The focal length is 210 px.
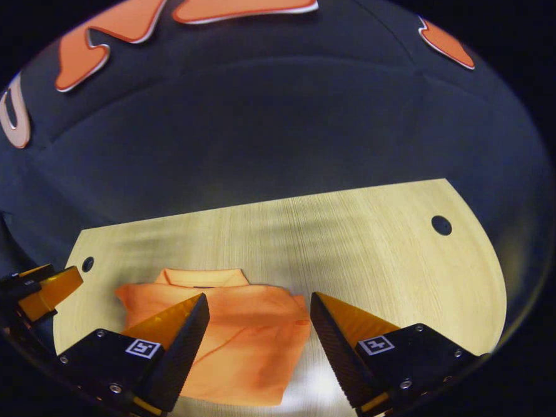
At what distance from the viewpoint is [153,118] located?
214 mm

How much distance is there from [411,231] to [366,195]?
134mm

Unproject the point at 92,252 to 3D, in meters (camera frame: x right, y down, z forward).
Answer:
(-0.513, 0.138, 0.367)

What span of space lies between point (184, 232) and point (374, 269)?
384 millimetres

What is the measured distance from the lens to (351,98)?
0.712 ft

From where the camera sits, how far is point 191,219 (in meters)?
0.42

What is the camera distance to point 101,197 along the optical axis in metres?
0.33

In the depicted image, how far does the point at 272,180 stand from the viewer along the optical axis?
364 mm

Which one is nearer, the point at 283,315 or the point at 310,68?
the point at 310,68

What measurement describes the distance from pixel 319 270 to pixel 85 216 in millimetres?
636

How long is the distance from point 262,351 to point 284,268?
154mm

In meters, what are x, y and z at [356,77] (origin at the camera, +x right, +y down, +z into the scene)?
(0.106, -0.186, 0.187)

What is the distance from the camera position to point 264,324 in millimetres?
242

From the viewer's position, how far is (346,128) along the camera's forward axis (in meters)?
0.27

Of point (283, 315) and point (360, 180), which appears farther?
point (360, 180)

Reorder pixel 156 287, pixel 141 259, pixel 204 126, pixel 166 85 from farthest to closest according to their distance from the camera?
pixel 141 259 > pixel 156 287 > pixel 204 126 > pixel 166 85

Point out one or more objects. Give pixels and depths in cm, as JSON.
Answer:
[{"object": "table", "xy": [353, 248], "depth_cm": 32.3}, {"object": "shirt", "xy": [246, 342], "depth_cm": 22.0}]

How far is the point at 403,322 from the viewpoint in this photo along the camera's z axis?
0.21 m
